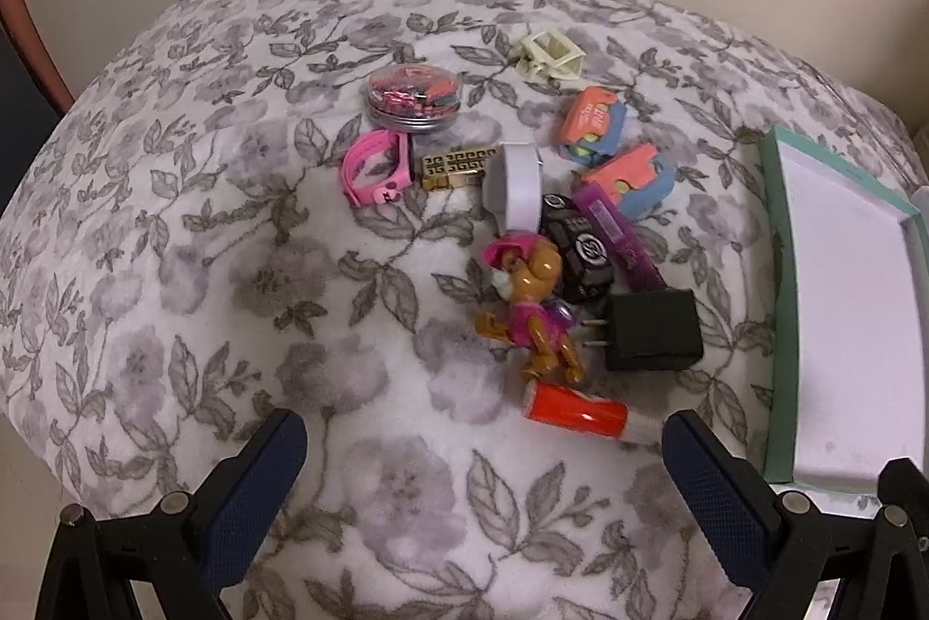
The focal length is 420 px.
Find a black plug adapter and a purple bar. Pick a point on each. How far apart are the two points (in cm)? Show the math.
Black plug adapter: at (653, 330), depth ~ 20.9 cm
Purple bar: at (614, 231), depth ~ 24.2 cm
Gap in the image plane ~ 5.7 cm
Depth gap = 24.2 - 20.9 = 3.3 cm
Distance = sqrt(gap in the image plane**2 + depth gap**2) = sqrt(5.7**2 + 3.3**2) = 6.6 cm
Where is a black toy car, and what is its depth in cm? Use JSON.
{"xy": [588, 271], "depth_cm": 22.2}
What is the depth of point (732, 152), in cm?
30.3
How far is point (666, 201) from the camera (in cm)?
27.8
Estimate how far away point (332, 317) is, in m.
0.239
